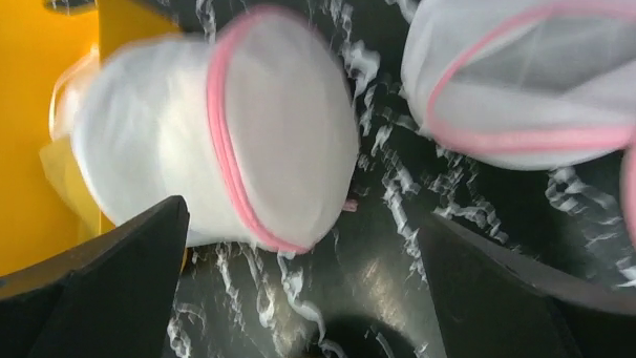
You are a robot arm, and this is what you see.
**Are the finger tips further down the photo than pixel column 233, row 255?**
no

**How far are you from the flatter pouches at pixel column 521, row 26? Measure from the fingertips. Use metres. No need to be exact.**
approximately 0.16 m

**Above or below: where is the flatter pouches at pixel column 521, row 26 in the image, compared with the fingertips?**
above

